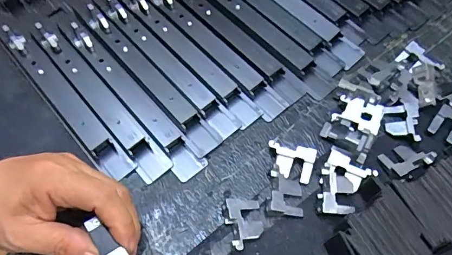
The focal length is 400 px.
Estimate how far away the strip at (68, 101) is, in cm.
32.6
